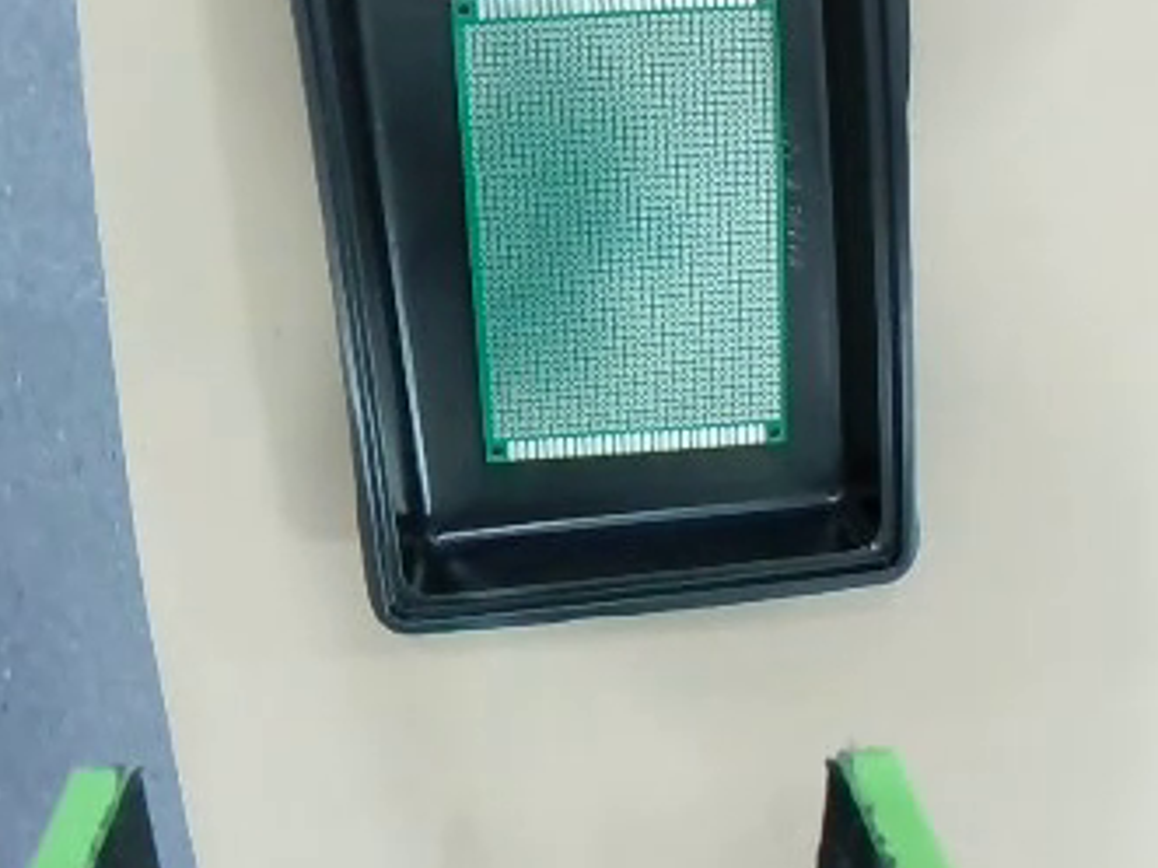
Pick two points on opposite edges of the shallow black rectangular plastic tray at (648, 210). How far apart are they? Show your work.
Actual size ≈ 13.4 cm
Edge pixels: (330, 240), (905, 186)
Size in pixels = √((905 − 330)² + (240 − 186)²) = 578 px
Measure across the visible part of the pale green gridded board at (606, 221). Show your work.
Actual size ≈ 7.9 cm
Edge pixels: (471, 229), (782, 212)
Size in pixels = √((782 − 471)² + (229 − 212)²) = 311 px
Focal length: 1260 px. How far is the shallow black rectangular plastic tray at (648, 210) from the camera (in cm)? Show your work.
Distance from the camera = focal length × actual size / size in pixels = 1260 × 13.4 / 578 = 29.2 cm
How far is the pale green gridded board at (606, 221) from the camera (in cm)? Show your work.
Distance from the camera = focal length × actual size / size in pixels = 1260 × 7.9 / 311 = 32.0 cm
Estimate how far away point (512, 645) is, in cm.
35.2
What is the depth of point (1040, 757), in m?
0.363
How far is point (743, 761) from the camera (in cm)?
36.4
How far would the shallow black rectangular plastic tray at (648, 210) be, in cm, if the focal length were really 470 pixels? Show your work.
Distance from the camera = focal length × actual size / size in pixels = 470 × 13.4 / 578 = 10.9 cm
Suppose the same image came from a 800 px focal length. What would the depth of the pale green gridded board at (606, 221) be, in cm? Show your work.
Distance from the camera = focal length × actual size / size in pixels = 800 × 7.9 / 311 = 20.3 cm
